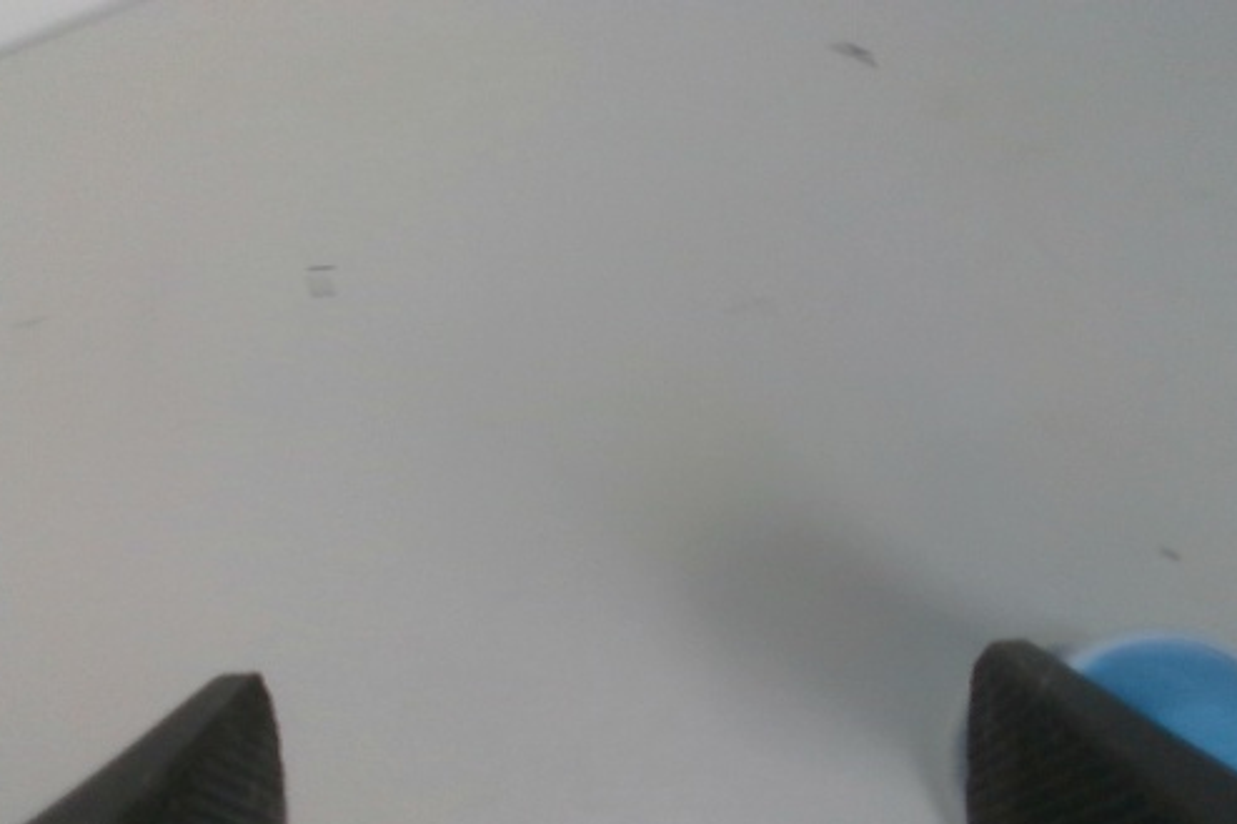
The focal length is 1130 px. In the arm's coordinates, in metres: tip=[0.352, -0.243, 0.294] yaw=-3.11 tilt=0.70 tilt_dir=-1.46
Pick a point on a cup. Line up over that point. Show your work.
Cup: at (1210, 717)
Spot straight below the gripper: (692, 792)
Offset right in the image ≈ 0.167 m
Offset up in the image ≈ 0.015 m
Image right, in the arm's axes = (cos(yaw), sin(yaw)) = (cos(-3.11), sin(-3.11)) = (-1.000, -0.032)
Image up, in the arm's axes = (-sin(yaw), cos(yaw)) = (0.032, -1.000)
Move = offset right × image right + offset up × image up = 0.167 × (-1.000, -0.032) + 0.015 × (0.032, -1.000) = (-0.167, -0.020) m
Goal = tip + move = (0.352, -0.243) + (-0.167, -0.020) = (0.185, -0.263) m
Distance to move = √((-0.167)² + (-0.020)²) = 0.168 m
Lined up to begin with (within 0.02 m)? 0.168 ≥ 0.02, so no
